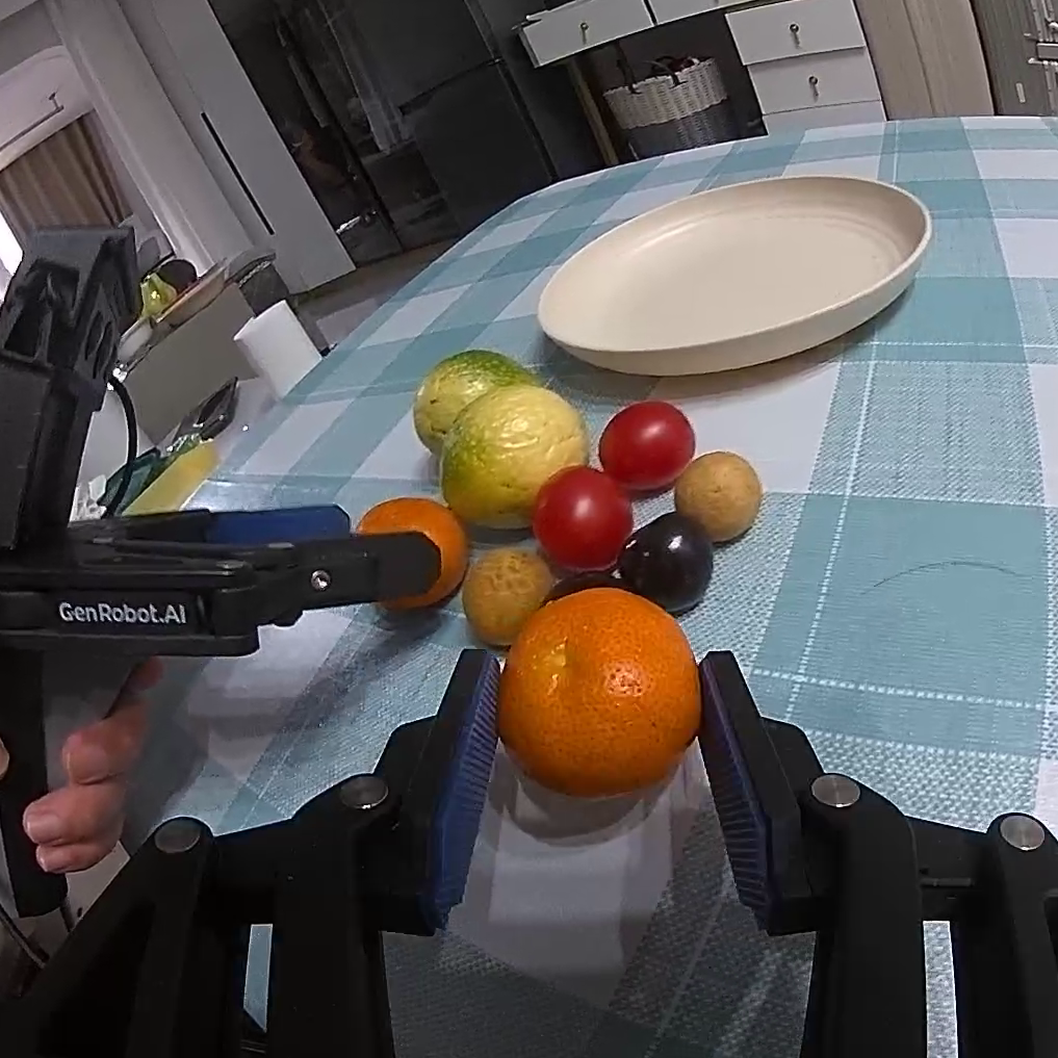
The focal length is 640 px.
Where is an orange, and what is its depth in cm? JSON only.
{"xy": [597, 699], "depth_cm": 10.5}
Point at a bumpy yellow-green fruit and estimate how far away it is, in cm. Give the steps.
Location: (511, 441)
Edges: (455, 510), (560, 398)
Apparent span = √((560 − 455)² + (510 − 398)²) = 154 px
Physical span ≈ 4.8 cm
Distance from the camera = focal length × physical span ÷ apparent span = 640 × 4.8 ÷ 154 = 19.9 cm
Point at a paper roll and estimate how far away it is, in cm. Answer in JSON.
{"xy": [274, 338], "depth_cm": 60.0}
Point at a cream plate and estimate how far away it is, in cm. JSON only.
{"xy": [753, 273], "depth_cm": 27.7}
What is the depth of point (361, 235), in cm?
287.6
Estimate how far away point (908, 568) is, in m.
0.142
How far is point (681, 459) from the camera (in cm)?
19.3
